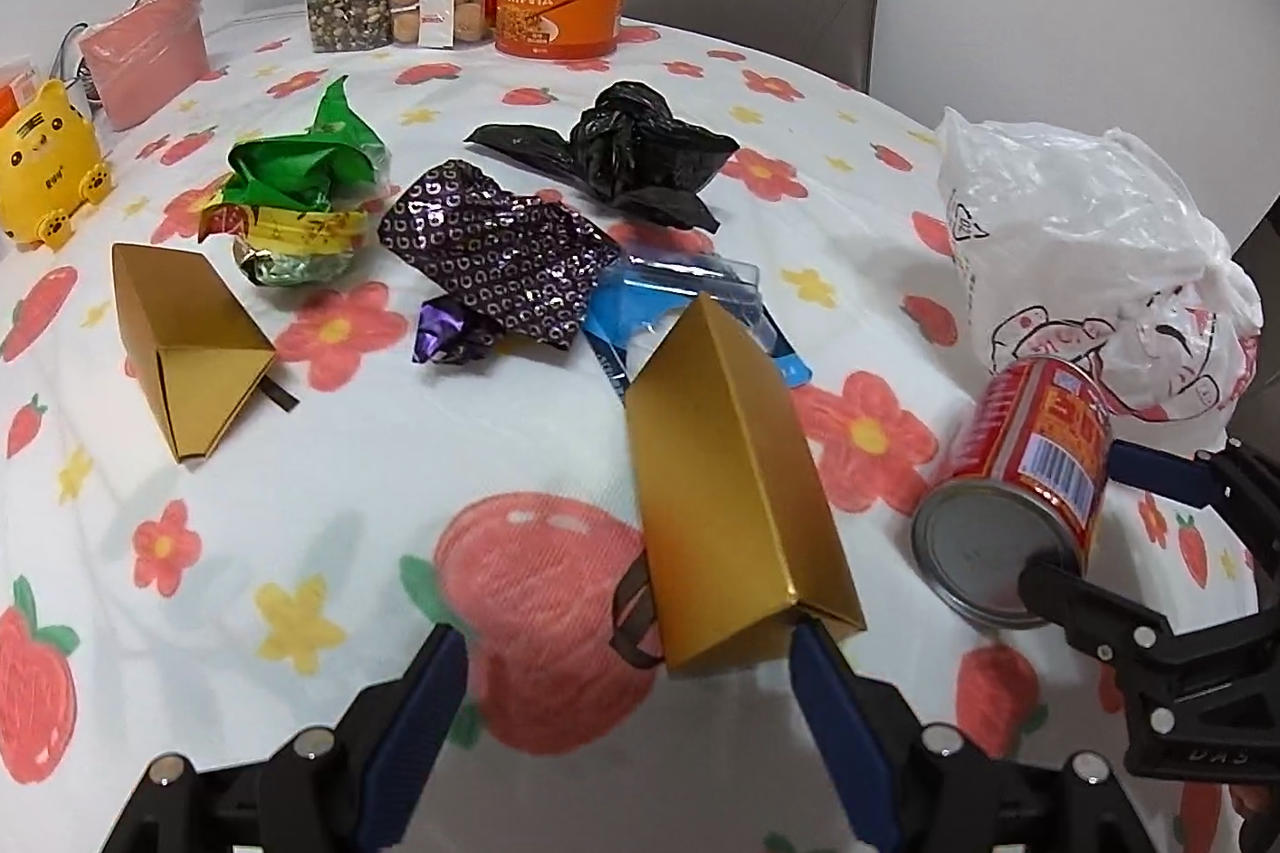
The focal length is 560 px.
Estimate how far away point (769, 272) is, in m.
0.237
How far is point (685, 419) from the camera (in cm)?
15.3
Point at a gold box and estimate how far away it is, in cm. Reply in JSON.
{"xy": [741, 542], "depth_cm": 12.5}
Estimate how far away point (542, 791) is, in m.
0.136
